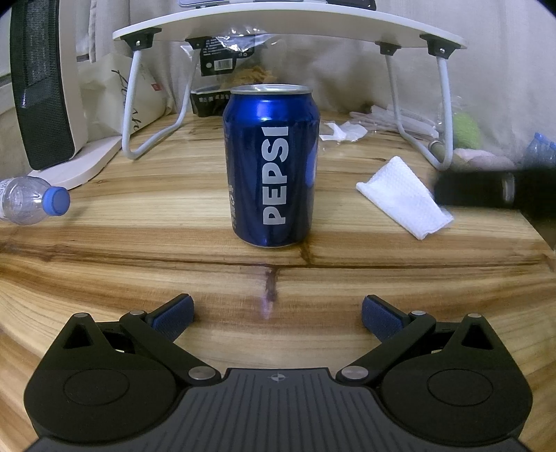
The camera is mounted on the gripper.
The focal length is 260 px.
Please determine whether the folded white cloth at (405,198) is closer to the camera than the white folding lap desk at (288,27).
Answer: yep
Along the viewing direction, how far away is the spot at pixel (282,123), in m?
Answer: 0.137
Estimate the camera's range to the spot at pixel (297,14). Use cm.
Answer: 21.9
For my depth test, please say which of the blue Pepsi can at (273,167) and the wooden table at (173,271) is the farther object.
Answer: wooden table
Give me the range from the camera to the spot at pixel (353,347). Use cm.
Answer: 13.3
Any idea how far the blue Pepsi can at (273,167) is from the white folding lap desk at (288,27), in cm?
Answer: 34.8
